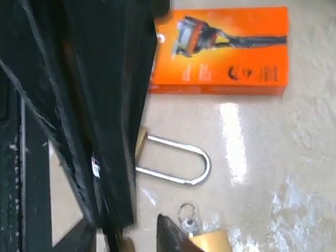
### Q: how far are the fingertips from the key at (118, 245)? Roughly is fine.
Approx. 1 in

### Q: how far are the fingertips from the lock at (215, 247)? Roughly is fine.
Approx. 10 in

